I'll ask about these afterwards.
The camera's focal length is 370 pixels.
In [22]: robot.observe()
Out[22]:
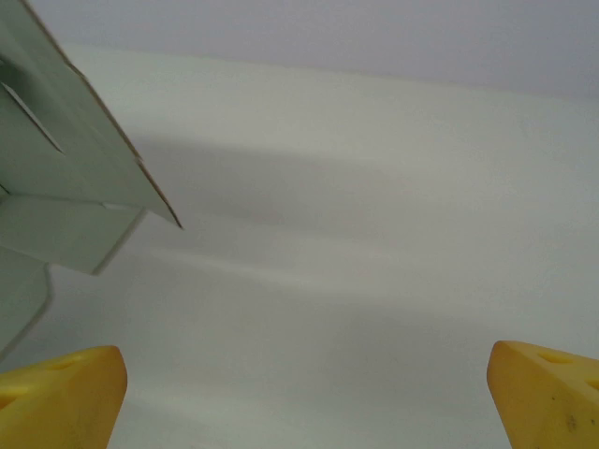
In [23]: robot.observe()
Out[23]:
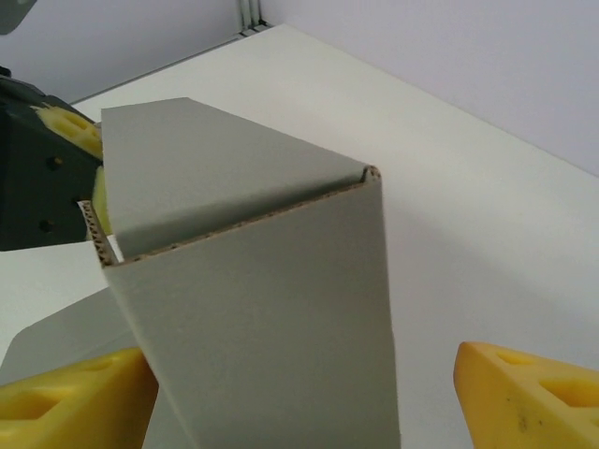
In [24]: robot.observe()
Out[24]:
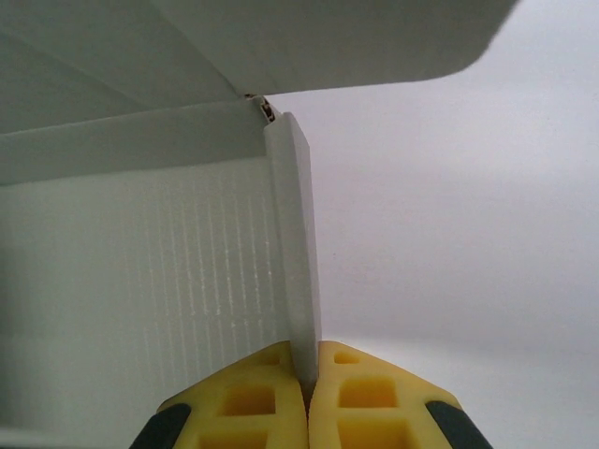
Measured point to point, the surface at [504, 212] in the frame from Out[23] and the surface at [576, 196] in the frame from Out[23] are 3.7 inches apart.
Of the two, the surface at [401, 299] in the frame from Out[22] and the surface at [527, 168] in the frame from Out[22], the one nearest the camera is the surface at [401, 299] in the frame from Out[22].
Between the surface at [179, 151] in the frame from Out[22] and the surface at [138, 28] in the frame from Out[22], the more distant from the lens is the surface at [138, 28] in the frame from Out[22].
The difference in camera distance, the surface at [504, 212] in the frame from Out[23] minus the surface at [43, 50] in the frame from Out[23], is -4.5 inches.
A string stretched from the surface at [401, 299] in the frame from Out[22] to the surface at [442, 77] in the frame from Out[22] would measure 13.6 inches.
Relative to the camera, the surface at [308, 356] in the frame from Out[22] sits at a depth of 10.7 inches.
